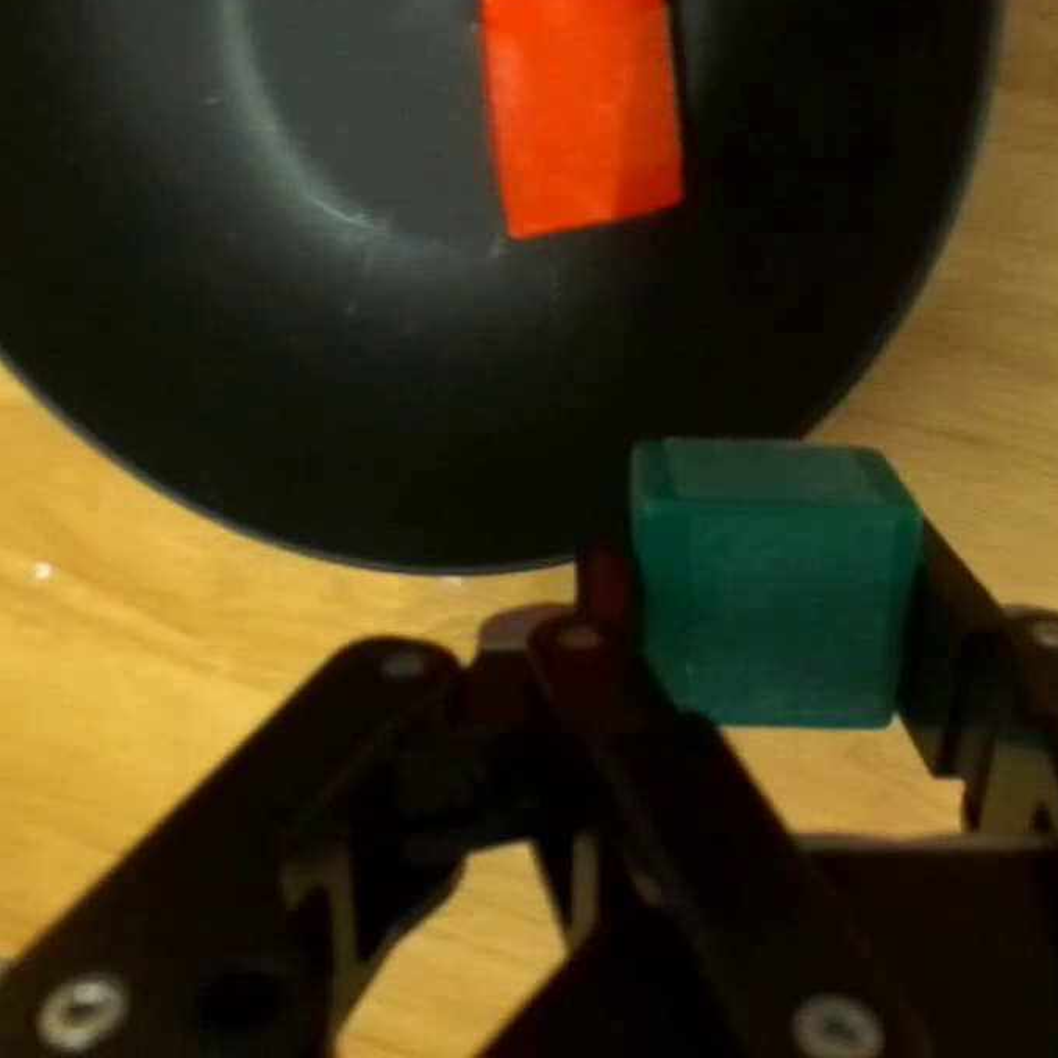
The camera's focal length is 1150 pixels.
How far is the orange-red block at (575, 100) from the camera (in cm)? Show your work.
Actual span ≈ 3.8 cm
Opposite edges: (487, 112), (676, 88)
Span in pixels = sqrt((676 - 487)^2 + (112 - 88)^2) = 191 px
Distance = focal length * actual span / span in pixels = 1150 * 3.8 / 191 = 22.9 cm
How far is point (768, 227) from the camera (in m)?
0.22
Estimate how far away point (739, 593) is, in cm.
14.2
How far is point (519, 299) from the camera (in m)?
0.25
